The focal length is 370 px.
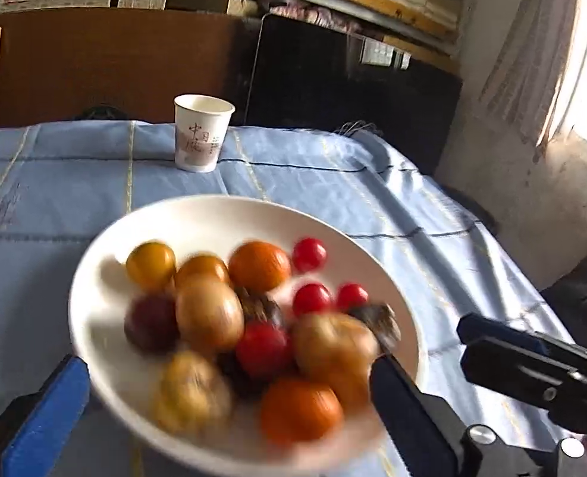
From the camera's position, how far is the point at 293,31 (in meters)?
1.10

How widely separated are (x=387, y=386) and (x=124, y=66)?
1.23 m

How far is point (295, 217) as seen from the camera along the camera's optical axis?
35.5 cm

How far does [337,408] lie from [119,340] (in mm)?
142

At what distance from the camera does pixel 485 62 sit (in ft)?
4.57

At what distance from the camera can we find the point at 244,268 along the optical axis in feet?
0.87

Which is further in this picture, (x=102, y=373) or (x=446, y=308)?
(x=446, y=308)

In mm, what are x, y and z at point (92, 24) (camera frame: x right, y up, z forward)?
(-598, 700, 890)

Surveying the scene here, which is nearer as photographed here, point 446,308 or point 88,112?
point 446,308

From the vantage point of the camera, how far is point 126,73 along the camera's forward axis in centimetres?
102.5

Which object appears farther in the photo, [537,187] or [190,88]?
[537,187]

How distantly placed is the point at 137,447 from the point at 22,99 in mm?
1212

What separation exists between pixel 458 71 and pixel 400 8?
1.611 feet

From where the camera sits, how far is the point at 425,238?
1.490ft

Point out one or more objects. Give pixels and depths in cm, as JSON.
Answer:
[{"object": "white bowl", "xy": [91, 297], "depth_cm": 21.2}]

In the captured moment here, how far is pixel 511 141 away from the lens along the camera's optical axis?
1376 millimetres

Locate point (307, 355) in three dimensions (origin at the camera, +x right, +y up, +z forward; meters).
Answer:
(0.009, -0.063, 0.190)

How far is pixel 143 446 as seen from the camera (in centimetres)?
17.2
